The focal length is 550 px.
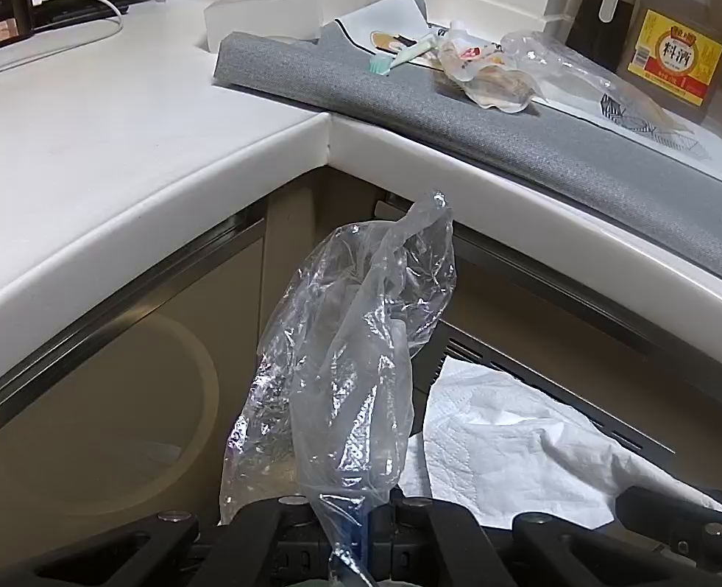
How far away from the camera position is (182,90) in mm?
360

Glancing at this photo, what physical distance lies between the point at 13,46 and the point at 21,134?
10.01 inches

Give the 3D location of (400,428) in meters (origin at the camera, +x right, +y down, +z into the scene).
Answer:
(0.009, 0.032, 0.128)

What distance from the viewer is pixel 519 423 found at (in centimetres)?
20.9

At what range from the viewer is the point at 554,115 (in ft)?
1.439

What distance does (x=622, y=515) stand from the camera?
6.97 inches

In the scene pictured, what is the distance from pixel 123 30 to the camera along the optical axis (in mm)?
488

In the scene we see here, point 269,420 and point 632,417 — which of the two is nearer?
point 269,420

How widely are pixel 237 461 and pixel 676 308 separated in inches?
10.74

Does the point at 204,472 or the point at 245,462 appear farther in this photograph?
the point at 204,472

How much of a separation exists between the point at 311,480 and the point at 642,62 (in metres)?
0.733

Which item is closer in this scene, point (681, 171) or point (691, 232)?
point (691, 232)

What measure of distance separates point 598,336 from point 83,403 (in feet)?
1.078

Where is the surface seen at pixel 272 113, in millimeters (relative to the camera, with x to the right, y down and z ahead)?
(-58, -119, 344)

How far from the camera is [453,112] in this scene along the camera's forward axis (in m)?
0.328

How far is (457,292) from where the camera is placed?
40.0 centimetres

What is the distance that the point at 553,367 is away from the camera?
0.385 metres

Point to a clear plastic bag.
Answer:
[364, 352]
